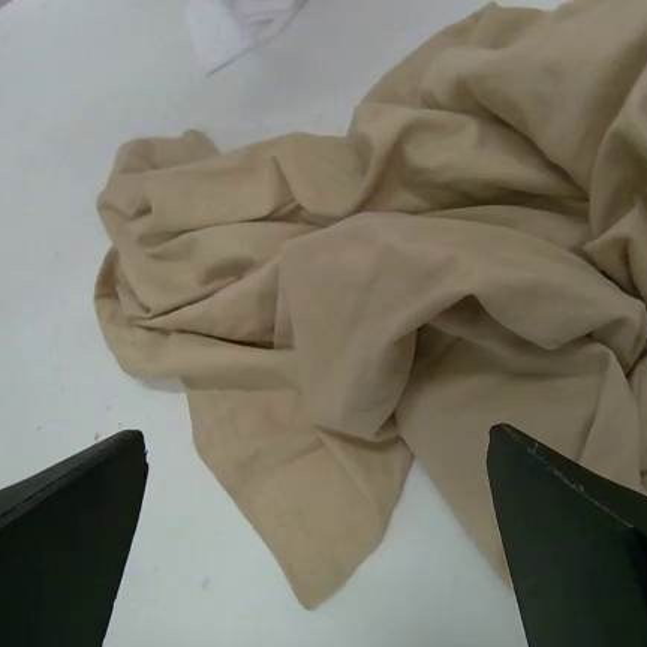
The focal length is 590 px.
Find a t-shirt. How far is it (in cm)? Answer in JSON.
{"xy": [426, 285], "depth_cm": 21.2}
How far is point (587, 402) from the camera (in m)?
0.212
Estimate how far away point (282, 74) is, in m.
0.402
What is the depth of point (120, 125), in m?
0.487
